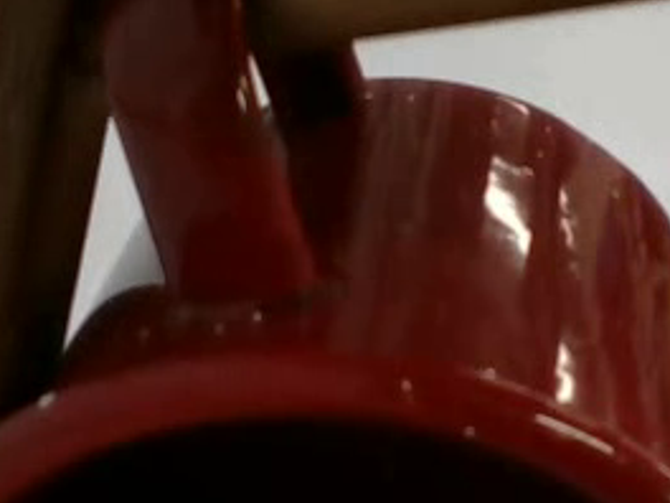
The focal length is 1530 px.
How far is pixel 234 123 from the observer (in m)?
0.123

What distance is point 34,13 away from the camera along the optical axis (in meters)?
0.135

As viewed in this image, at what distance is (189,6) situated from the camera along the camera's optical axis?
122mm

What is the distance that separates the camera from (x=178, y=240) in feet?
0.413

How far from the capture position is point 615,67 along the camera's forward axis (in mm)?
548

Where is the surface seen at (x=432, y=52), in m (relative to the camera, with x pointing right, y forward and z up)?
(0.033, 0.517, 0.067)

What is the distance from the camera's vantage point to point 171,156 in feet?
0.407

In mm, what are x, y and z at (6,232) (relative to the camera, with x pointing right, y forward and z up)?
(-31, 148, 2)

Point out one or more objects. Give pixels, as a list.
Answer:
- red mug (460,283)

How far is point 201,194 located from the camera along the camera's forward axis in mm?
124

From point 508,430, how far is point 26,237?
0.056m

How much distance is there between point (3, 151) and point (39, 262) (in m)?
0.015

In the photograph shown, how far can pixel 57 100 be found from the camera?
14.1 centimetres
